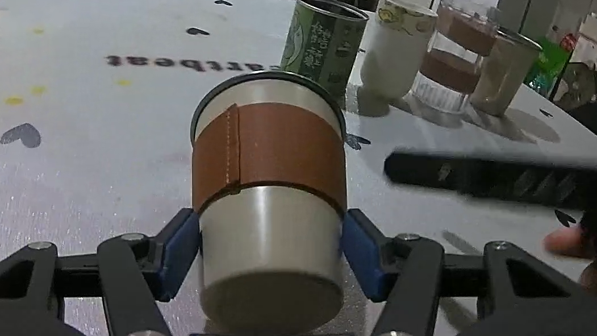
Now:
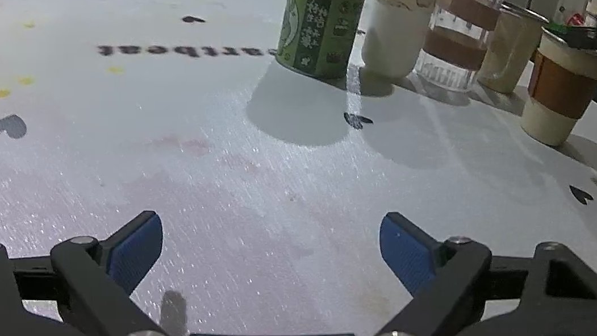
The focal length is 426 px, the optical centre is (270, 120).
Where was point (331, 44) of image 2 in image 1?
[333, 64]
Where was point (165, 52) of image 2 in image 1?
[171, 64]
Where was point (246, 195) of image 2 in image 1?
hidden
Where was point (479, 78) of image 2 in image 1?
[472, 101]
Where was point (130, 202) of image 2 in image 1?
[145, 218]
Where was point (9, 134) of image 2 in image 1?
[24, 143]
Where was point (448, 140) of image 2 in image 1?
hidden
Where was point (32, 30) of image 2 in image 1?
[40, 36]
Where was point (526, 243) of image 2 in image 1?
hidden
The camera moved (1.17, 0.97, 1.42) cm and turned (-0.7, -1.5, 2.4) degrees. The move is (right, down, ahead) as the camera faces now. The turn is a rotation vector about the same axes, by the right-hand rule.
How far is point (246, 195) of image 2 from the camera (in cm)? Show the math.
Same point in image 1: hidden, so can't triangulate
Depth ≈ 22.4 cm
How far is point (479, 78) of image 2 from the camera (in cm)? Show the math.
Same point in image 1: (472, 101)
Lens distortion: too large to triangulate
Depth ≈ 47.6 cm
